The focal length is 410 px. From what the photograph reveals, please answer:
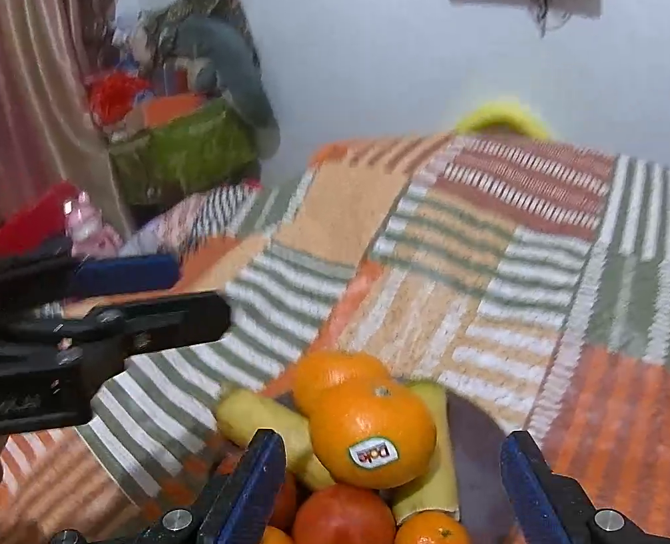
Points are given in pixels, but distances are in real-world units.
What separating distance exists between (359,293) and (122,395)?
23.5 centimetres

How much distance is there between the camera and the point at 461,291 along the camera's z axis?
1.154ft

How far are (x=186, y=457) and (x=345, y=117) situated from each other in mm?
1309

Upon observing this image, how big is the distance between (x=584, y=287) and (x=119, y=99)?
5.511ft

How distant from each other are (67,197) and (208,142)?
0.652 meters

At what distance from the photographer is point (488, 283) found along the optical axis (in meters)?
0.350

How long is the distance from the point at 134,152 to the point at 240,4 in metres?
0.676

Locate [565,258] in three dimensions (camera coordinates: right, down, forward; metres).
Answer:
(0.208, -0.018, 0.334)

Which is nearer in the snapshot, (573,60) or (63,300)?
(63,300)

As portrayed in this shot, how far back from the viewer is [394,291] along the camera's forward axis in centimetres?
36.7

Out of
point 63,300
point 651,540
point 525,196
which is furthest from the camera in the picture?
point 525,196

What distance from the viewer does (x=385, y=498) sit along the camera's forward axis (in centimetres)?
18.6

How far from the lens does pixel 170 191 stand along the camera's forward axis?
3.719 ft

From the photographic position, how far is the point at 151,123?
1253 mm

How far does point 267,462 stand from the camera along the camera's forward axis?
0.098m

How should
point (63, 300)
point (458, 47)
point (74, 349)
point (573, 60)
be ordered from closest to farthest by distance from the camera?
point (74, 349)
point (63, 300)
point (573, 60)
point (458, 47)

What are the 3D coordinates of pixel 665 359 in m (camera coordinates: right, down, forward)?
(0.245, 0.057, 0.230)

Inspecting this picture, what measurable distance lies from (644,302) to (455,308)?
0.547 ft

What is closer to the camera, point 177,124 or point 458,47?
point 458,47

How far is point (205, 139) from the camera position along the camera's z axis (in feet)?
4.695

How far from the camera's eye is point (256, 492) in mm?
87

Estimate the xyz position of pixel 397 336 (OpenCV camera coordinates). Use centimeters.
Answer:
(5.2, 5.4, 33.8)

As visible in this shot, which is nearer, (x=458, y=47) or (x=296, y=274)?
(x=296, y=274)
